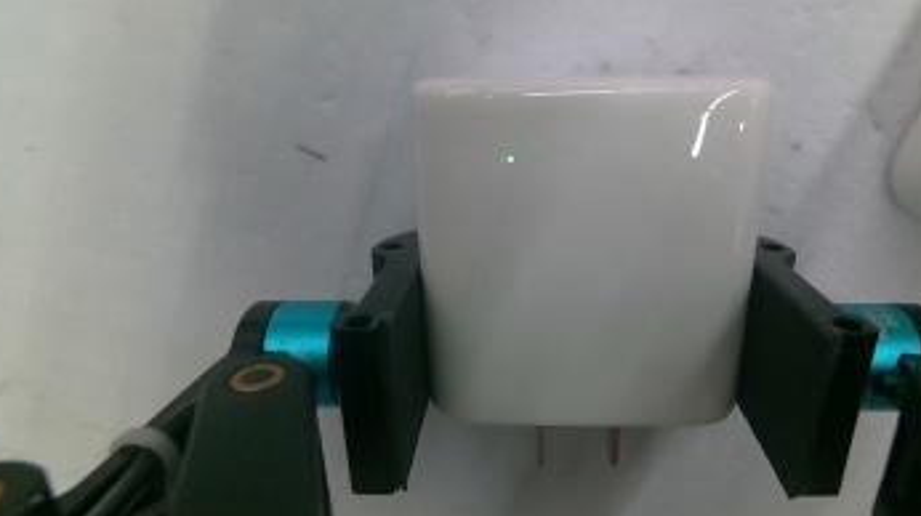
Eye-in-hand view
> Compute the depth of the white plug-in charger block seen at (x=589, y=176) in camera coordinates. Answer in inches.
2.7 inches
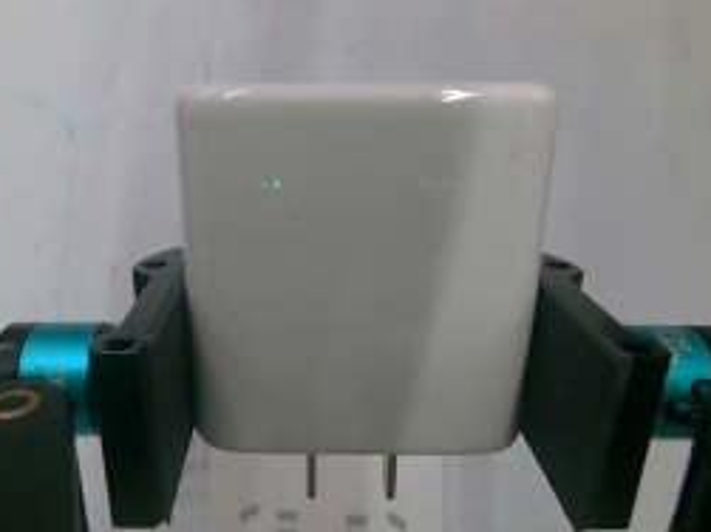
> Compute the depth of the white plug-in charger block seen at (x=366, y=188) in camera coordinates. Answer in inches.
3.2 inches
